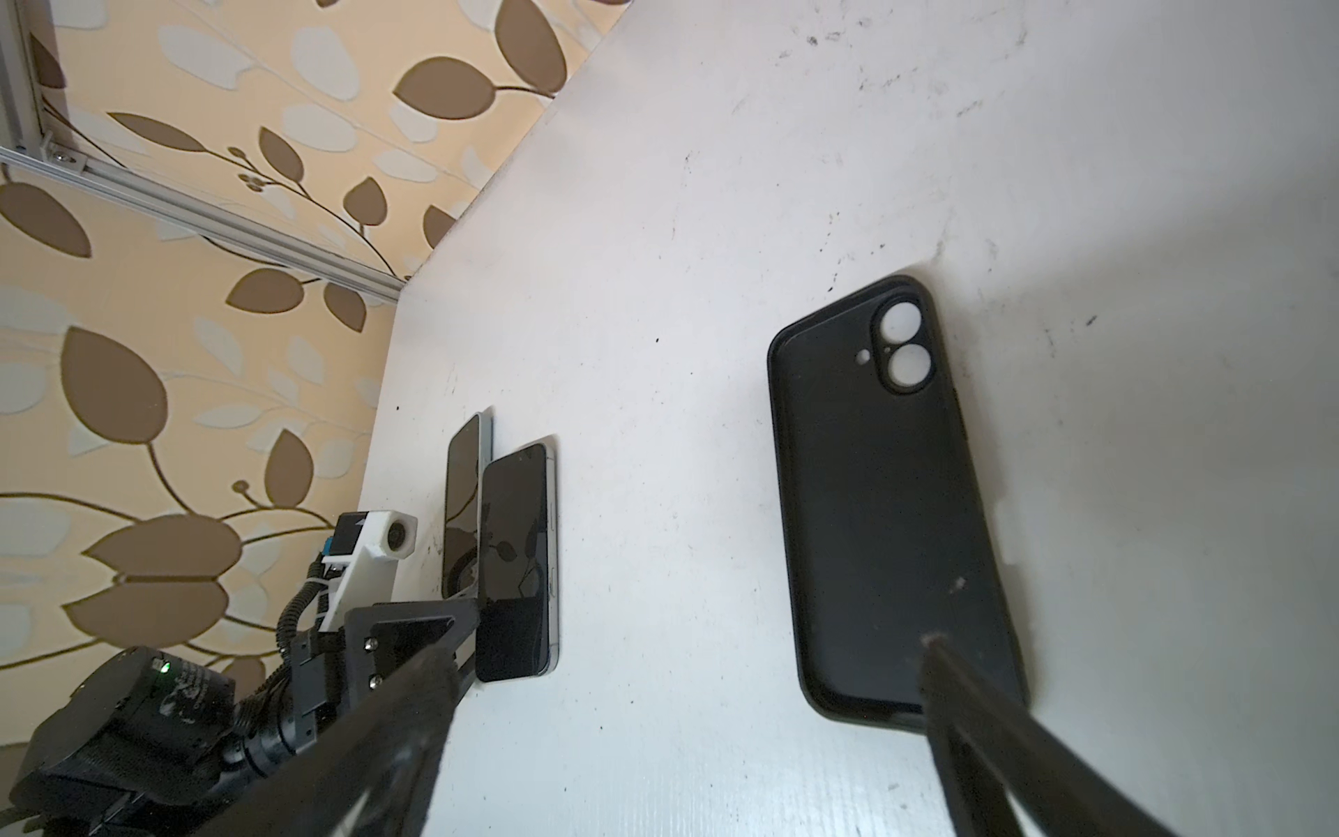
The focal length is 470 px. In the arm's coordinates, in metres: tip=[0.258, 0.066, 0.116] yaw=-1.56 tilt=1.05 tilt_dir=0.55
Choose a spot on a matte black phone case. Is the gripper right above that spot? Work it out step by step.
Matte black phone case: pixel (890, 559)
Where the gripper would land: (877, 643)
Offset right in the picture ≈ 0.008 m
Offset up in the picture ≈ 0.027 m
Picture right, in the arm's axes = (cos(yaw), sin(yaw)) = (cos(-1.56), sin(-1.56)) = (0.011, -1.000)
Picture up, in the arm's axes = (-sin(yaw), cos(yaw)) = (1.000, 0.011)
Move = offset right × picture right + offset up × picture up = 0.008 × (0.011, -1.000) + 0.027 × (1.000, 0.011) = (0.027, -0.008) m
Goal = tip + move = (0.258, 0.066) + (0.027, -0.008) = (0.285, 0.058) m
Length of the move = √(0.027² + (-0.008)²) = 0.028 m
Lined up (within 0.02 m)? 0.028 ≥ 0.02, so no
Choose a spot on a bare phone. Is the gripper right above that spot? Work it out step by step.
Bare phone: pixel (518, 521)
Where the gripper would land: (877, 643)
Offset right in the picture ≈ -0.258 m
Offset up in the picture ≈ 0.067 m
Picture right, in the arm's axes = (cos(yaw), sin(yaw)) = (cos(-1.56), sin(-1.56)) = (0.011, -1.000)
Picture up, in the arm's axes = (-sin(yaw), cos(yaw)) = (1.000, 0.011)
Move = offset right × picture right + offset up × picture up = -0.258 × (0.011, -1.000) + 0.067 × (1.000, 0.011) = (0.064, 0.259) m
Goal = tip + move = (0.258, 0.066) + (0.064, 0.259) = (0.322, 0.325) m
Length of the move = √(0.064² + 0.259²) = 0.267 m
Lined up (within 0.02 m)? 0.267 ≥ 0.02, so no
